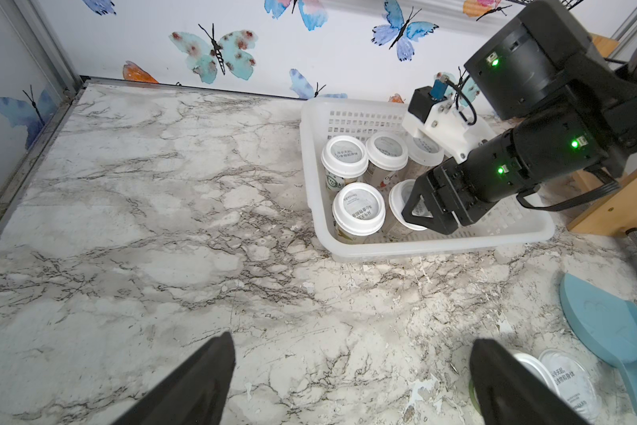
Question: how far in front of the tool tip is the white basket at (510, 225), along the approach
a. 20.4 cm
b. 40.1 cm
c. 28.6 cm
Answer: c. 28.6 cm

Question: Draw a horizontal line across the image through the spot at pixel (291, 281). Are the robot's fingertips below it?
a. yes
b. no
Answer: a. yes

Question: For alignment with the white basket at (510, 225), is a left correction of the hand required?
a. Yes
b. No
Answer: b. No

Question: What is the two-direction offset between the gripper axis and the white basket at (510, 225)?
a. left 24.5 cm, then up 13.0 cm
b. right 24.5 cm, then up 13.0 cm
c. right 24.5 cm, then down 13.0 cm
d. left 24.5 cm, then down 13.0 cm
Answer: c. right 24.5 cm, then down 13.0 cm

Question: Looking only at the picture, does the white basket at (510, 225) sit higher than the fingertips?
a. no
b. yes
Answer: b. yes

